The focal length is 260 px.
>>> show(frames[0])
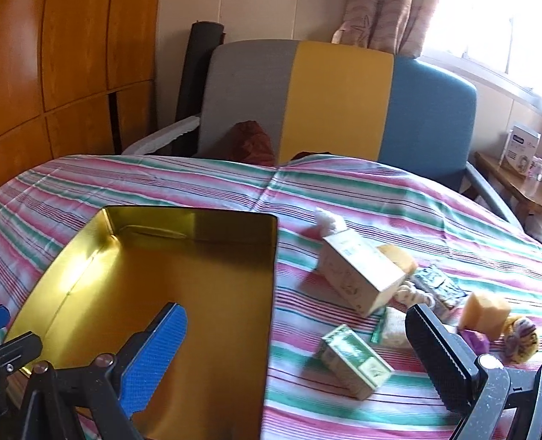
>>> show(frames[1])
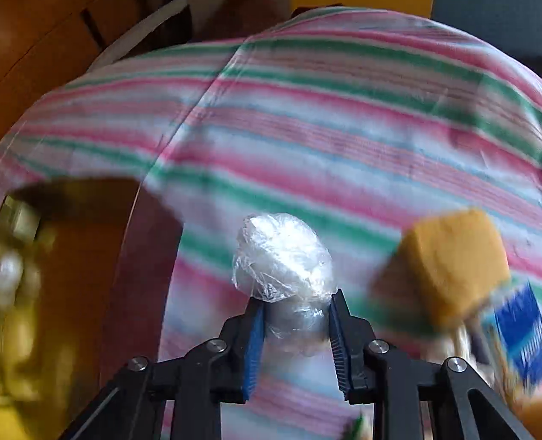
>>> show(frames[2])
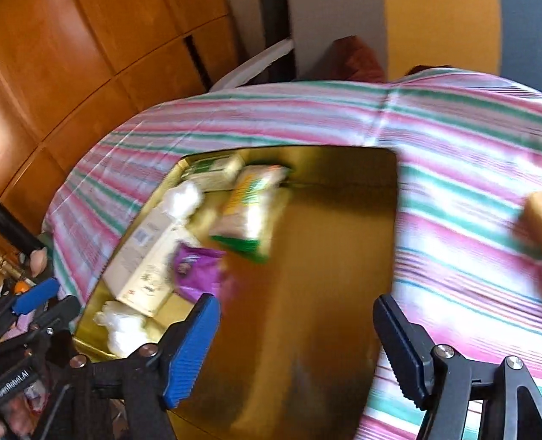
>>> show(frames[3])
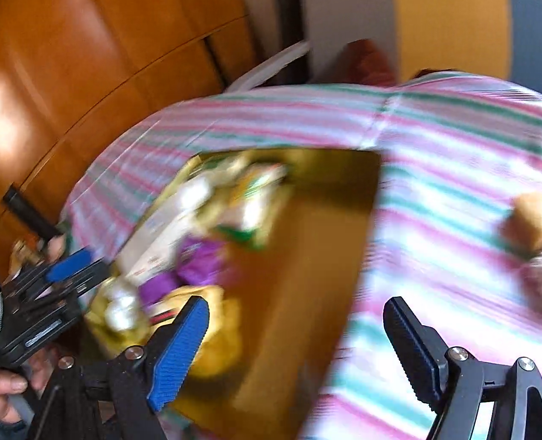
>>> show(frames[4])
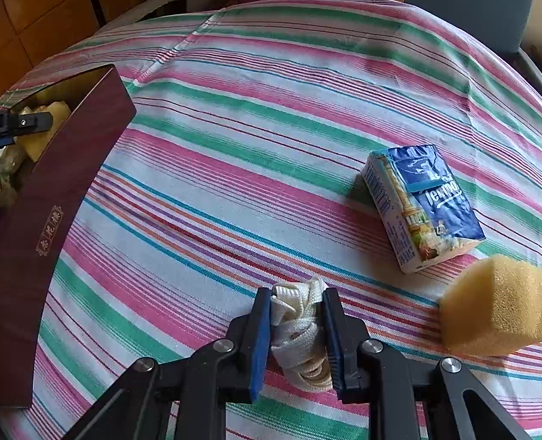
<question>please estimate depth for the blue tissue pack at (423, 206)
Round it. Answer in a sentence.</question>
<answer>It's about 12 cm away.</answer>
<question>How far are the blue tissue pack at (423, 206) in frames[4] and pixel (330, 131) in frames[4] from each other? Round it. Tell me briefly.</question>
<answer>approx 9 cm</answer>
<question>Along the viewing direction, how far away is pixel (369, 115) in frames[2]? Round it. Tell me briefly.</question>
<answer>Somewhere near 35 cm.</answer>
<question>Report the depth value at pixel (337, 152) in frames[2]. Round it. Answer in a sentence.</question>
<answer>It's roughly 25 cm from the lens.</answer>
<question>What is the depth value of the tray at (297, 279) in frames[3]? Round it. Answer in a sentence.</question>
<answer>It's 24 cm away.</answer>
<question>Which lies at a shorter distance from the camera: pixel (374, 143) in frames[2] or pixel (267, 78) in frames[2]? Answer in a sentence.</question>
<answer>Pixel (374, 143) in frames[2] sits closer.</answer>
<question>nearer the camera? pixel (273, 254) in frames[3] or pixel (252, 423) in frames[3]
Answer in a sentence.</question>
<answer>The closer one is pixel (252, 423) in frames[3].</answer>
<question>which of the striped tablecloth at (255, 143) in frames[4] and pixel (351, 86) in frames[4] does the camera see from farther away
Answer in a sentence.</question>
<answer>I think pixel (351, 86) in frames[4].</answer>
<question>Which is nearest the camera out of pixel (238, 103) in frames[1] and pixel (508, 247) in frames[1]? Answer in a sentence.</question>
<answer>The nearer one is pixel (508, 247) in frames[1].</answer>
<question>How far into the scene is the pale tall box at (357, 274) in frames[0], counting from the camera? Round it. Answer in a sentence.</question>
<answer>Its depth is about 27 cm.</answer>
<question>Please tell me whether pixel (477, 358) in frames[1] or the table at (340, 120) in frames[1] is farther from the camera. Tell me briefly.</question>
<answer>The table at (340, 120) in frames[1], by depth.</answer>
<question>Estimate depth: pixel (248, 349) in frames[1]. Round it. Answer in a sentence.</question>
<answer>The camera is 8 cm from pixel (248, 349) in frames[1].</answer>
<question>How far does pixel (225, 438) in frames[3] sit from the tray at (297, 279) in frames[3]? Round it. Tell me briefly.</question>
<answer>~17 cm</answer>
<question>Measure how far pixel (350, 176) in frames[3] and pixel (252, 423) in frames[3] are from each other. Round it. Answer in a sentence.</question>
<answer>It's about 27 cm.</answer>
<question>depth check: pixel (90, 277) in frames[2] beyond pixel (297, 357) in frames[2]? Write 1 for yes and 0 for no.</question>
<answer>1</answer>
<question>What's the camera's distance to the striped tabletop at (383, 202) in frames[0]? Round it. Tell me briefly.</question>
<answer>Roughly 46 cm from the viewpoint.</answer>
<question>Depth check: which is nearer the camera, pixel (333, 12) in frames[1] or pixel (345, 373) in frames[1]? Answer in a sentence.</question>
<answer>That's pixel (345, 373) in frames[1].</answer>
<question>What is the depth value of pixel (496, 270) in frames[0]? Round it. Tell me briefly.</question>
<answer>Roughly 34 cm from the viewpoint.</answer>
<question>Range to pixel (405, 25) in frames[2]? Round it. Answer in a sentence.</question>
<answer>It's 58 cm away.</answer>
